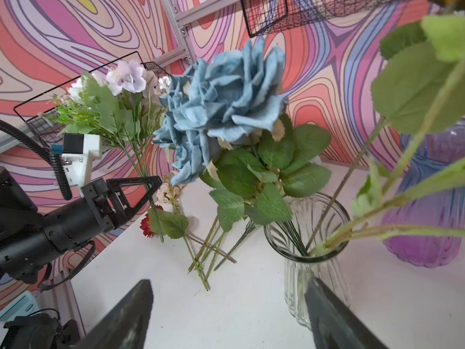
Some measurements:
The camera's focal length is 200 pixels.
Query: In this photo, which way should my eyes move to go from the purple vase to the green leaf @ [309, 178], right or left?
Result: left
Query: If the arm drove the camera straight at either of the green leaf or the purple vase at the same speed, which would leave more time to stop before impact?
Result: the purple vase
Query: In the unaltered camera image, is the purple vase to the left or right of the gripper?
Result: right
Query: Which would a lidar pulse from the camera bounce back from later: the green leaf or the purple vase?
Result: the purple vase
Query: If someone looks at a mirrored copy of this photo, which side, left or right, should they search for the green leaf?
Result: left
